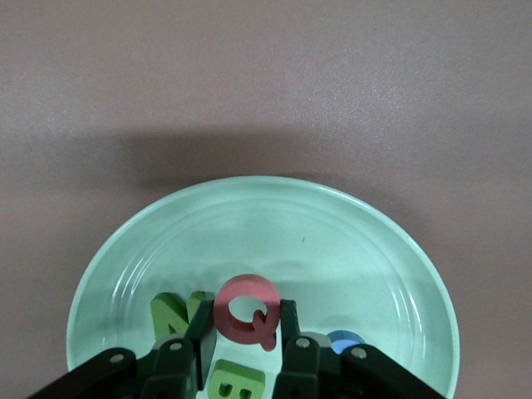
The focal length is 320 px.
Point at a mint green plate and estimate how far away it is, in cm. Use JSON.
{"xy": [357, 276], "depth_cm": 17.3}
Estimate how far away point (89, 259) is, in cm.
18.0
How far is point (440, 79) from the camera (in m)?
0.156
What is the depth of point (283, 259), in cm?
17.3
